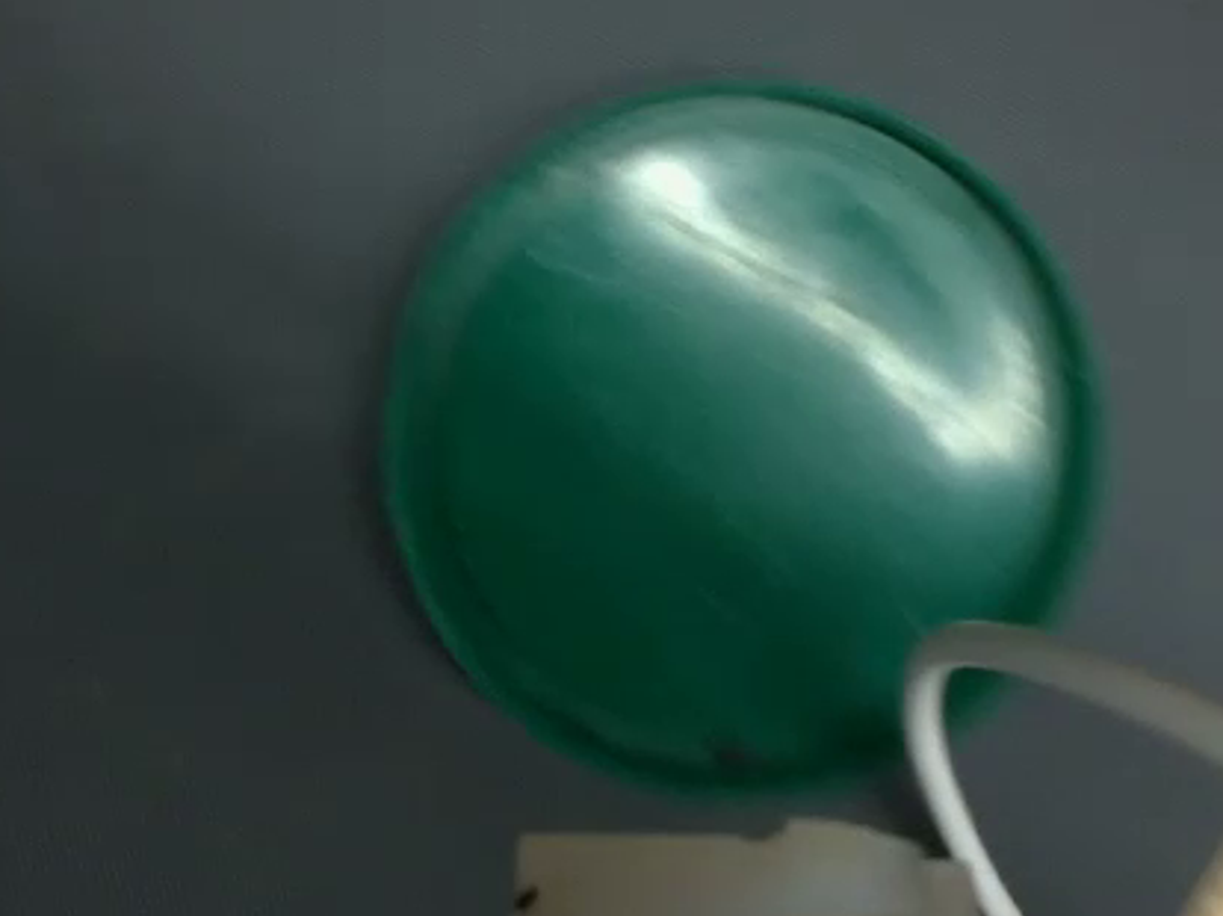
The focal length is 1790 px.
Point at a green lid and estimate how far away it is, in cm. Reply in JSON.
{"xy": [742, 412], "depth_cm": 22.3}
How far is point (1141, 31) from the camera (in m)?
0.22
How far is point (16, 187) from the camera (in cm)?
21.9
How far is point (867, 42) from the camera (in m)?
0.22
